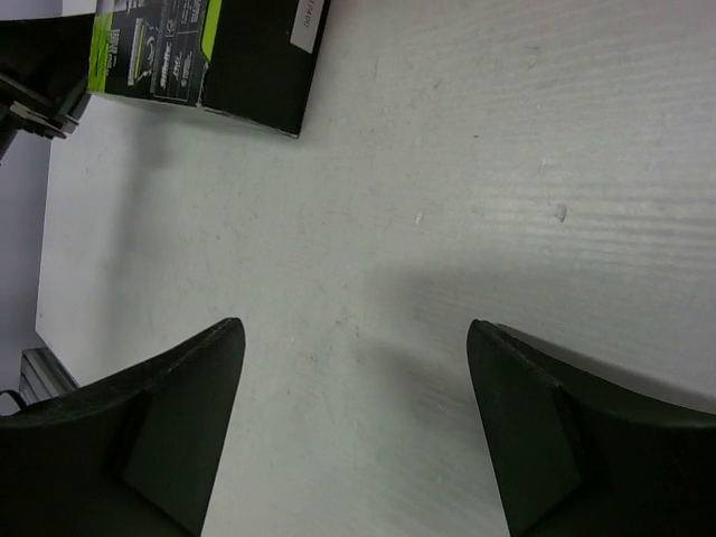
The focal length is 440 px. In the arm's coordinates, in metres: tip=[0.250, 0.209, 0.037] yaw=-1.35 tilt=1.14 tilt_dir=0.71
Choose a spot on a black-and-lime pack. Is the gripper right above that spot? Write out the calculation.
Black-and-lime pack: at (237, 58)
Spot straight below the gripper: (407, 318)
Error right in the picture ≈ -0.060 m
Error up in the picture ≈ 0.113 m
Picture right, in the arm's axes = (cos(yaw), sin(yaw)) = (cos(-1.35), sin(-1.35)) = (0.219, -0.976)
Picture up, in the arm's axes = (-sin(yaw), cos(yaw)) = (0.976, 0.219)
Move = error right × picture right + error up × picture up = -0.060 × (0.219, -0.976) + 0.113 × (0.976, 0.219) = (0.097, 0.083) m
Target = tip + move = (0.250, 0.209) + (0.097, 0.083) = (0.347, 0.292) m
Length of the move = √(0.097² + 0.083²) = 0.128 m
Lined up (within 0.02 m)? 0.128 ≥ 0.02, so no
